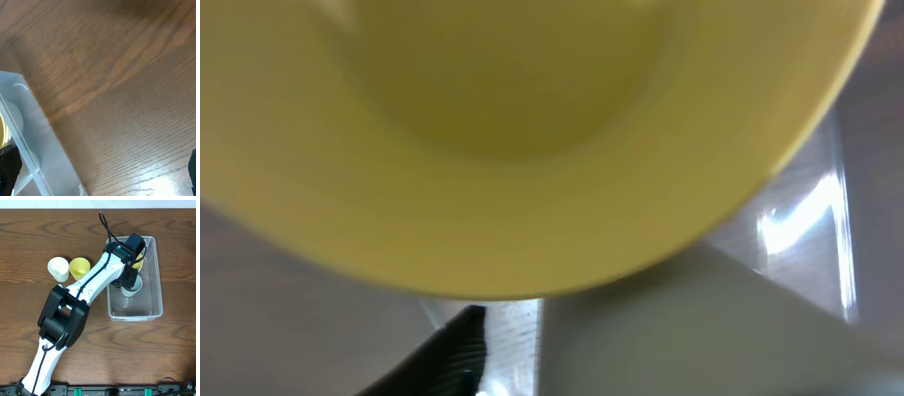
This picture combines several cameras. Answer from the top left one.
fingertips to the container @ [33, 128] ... 305 millimeters
